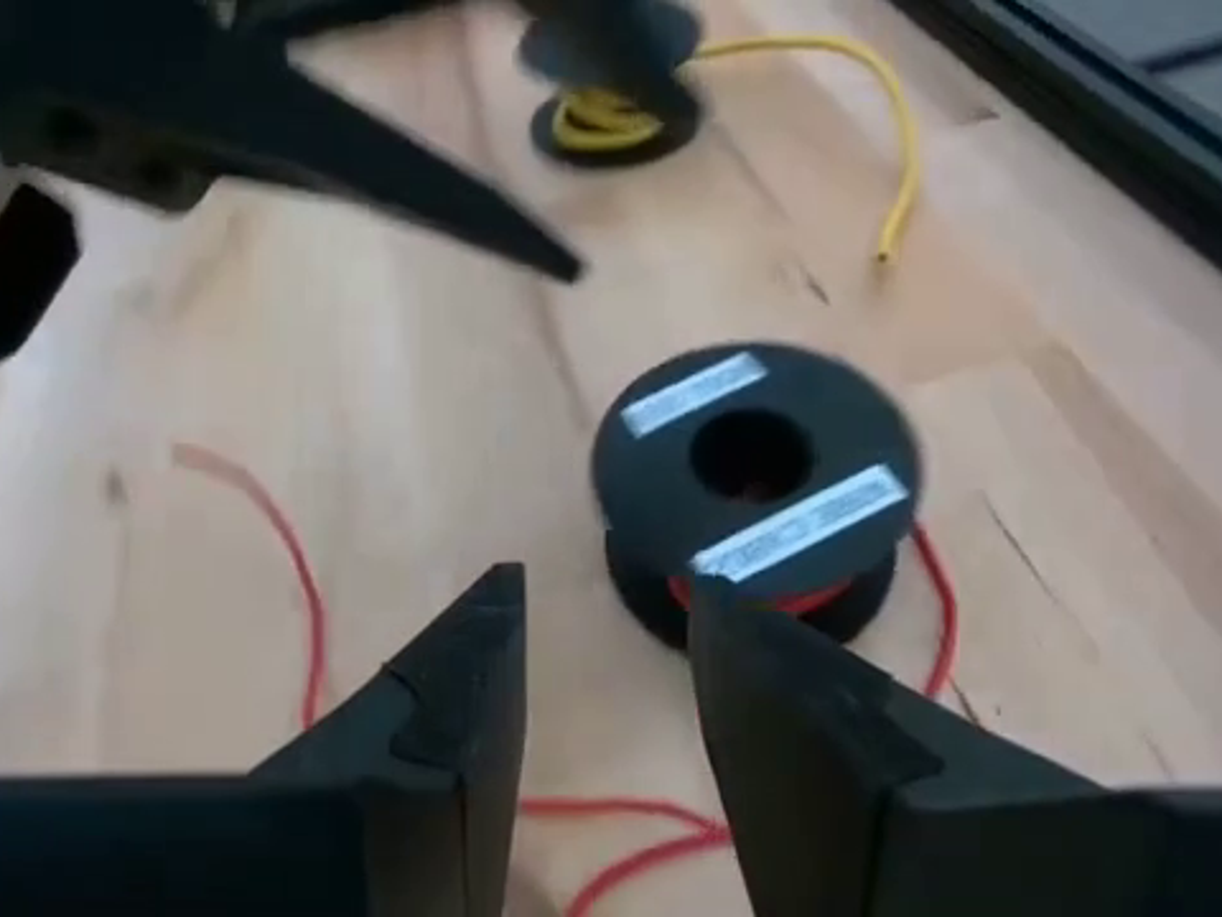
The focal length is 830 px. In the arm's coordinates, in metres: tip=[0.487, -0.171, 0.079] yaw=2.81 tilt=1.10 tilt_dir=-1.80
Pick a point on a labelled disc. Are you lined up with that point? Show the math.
Labelled disc: pixel (660, 141)
Where the gripper would land, going straight down: (661, 805)
Gap right in the picture ≈ 0.024 m
Gap up in the picture ≈ 0.238 m
Picture right, in the arm's axes = (cos(yaw), sin(yaw)) = (cos(2.81), sin(2.81)) = (-0.946, 0.326)
Picture up, in the arm's axes = (-sin(yaw), cos(yaw)) = (-0.326, -0.946)
Move = gap right * picture right + gap up * picture up = 0.024 * (-0.946, 0.326) + 0.238 * (-0.326, -0.946) = (-0.100, -0.217) m
New position = tip + move = (0.487, -0.171) + (-0.100, -0.217) = (0.387, -0.388) m
Distance to move = sqrt((-0.100)^2 + (-0.217)^2) = 0.239 m
Lined up (within 0.02 m)? 0.239 >= 0.02, so no
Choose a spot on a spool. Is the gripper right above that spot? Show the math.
Spool: pixel (754, 469)
Where the gripper would land, going straight down: (661, 805)
Gap right in the picture ≈ 0.029 m
Gap up in the picture ≈ 0.065 m
Picture right, in the arm's axes = (cos(yaw), sin(yaw)) = (cos(2.81), sin(2.81)) = (-0.946, 0.326)
Picture up, in the arm's axes = (-sin(yaw), cos(yaw)) = (-0.326, -0.946)
Move = gap right * picture right + gap up * picture up = 0.029 * (-0.946, 0.326) + 0.065 * (-0.326, -0.946) = (-0.049, -0.052) m
New position = tip + move = (0.487, -0.171) + (-0.049, -0.052) = (0.438, -0.223) m
Distance to move = sqrt((-0.049)^2 + (-0.052)^2) = 0.071 m
Lined up (within 0.02 m)? 0.071 >= 0.02, so no
